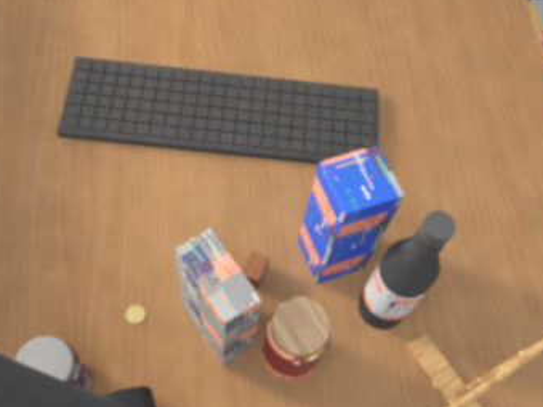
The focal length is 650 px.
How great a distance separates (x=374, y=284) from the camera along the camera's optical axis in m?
0.723

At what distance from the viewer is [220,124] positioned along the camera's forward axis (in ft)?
2.932

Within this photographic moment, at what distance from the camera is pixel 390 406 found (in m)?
0.746

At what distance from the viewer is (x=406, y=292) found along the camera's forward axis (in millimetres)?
676

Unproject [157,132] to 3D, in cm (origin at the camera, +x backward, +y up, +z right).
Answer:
(-88.0, 9.5, -15.3)

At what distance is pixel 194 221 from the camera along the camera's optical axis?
0.840 m

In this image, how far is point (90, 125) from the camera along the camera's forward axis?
876 mm

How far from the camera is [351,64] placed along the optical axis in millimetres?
981

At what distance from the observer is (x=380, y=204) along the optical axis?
65.3 centimetres

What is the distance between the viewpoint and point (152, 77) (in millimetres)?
923
